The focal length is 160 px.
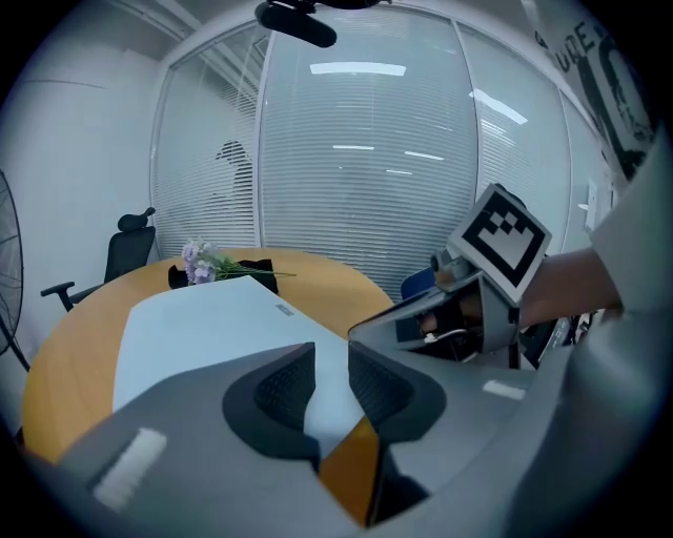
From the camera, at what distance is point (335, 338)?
17.7 cm

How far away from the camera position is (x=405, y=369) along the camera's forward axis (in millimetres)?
60

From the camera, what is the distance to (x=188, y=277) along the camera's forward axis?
316 millimetres

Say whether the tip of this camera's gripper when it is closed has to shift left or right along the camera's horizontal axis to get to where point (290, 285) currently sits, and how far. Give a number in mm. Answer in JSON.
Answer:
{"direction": "left", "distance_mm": 120}

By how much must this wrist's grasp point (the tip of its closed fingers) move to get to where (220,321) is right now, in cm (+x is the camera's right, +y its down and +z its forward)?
(-13.9, 1.1, 4.7)

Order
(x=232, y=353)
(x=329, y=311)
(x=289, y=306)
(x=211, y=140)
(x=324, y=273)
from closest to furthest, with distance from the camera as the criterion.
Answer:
(x=232, y=353)
(x=289, y=306)
(x=329, y=311)
(x=324, y=273)
(x=211, y=140)

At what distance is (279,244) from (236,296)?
0.606m

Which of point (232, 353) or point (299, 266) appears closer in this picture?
point (232, 353)

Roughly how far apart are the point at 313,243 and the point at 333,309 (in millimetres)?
509

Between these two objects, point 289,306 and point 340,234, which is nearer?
point 289,306

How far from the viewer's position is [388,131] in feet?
1.846

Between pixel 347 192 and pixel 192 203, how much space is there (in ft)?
3.139

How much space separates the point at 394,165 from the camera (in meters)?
0.615

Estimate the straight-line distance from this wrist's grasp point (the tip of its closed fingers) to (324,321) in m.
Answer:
0.189

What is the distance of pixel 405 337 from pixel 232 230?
95.8 centimetres

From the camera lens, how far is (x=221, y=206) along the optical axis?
75.9 cm

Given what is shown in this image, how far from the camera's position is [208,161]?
675mm

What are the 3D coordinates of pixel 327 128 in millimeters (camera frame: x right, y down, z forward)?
(-21, -629, 590)

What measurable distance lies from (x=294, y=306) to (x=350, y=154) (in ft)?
2.218

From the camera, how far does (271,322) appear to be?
0.194 meters

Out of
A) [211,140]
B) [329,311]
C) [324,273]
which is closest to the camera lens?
[329,311]

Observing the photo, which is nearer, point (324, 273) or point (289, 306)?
point (289, 306)

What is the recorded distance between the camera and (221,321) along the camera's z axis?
0.515ft

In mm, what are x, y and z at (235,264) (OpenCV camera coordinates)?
(-259, -4, 384)

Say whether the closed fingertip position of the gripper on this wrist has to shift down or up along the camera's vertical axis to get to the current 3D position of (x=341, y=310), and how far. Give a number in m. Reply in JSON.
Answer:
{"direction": "down", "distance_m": 0.041}

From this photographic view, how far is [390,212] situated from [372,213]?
3.31 inches

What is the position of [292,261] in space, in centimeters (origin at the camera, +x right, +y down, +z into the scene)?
(-15.5, -1.9, 61.1)
